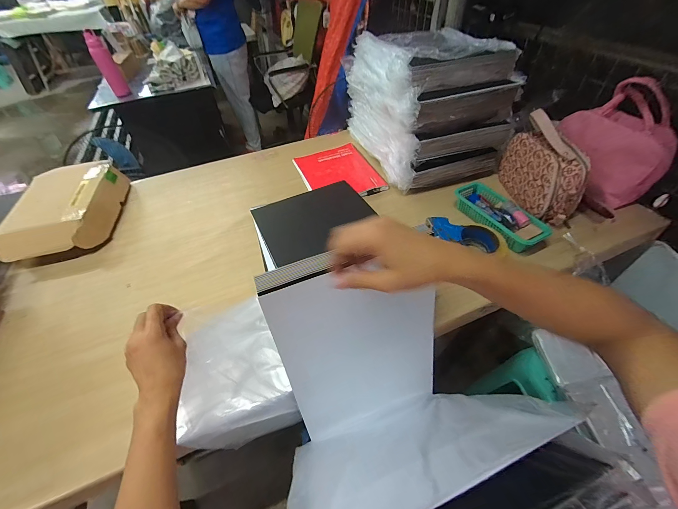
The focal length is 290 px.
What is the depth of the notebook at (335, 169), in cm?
90.3
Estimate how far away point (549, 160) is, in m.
0.65
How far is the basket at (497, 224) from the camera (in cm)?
68.8
